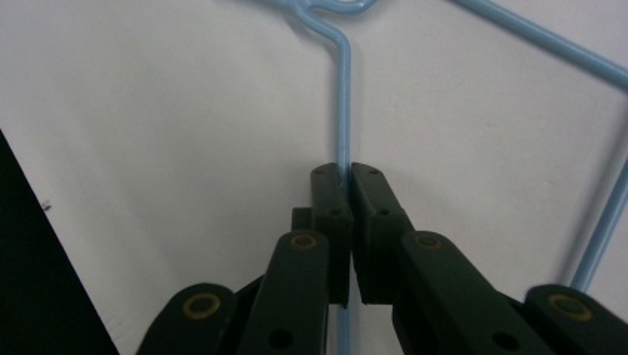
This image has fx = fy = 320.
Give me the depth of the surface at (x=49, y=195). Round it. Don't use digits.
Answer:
Twelve centimetres.
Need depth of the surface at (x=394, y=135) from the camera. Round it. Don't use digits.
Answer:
Eleven centimetres.
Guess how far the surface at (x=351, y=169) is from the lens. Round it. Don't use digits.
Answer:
Eleven centimetres.
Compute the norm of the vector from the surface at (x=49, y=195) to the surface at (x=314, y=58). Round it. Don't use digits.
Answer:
Eleven centimetres.
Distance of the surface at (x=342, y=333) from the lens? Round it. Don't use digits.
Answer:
Eleven centimetres.
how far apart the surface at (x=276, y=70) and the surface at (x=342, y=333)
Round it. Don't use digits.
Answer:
Nine centimetres.
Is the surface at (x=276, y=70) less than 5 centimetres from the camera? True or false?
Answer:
False.
